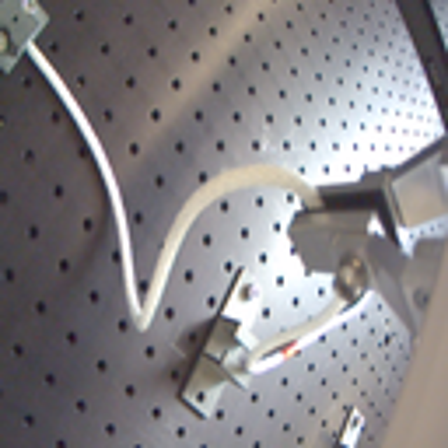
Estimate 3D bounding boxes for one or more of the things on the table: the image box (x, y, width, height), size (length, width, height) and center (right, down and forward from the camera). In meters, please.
metal bracket: [182, 270, 80, 146]; [0.087, 0.033, 0.029]; [0.007, 0.070, 0.267] m

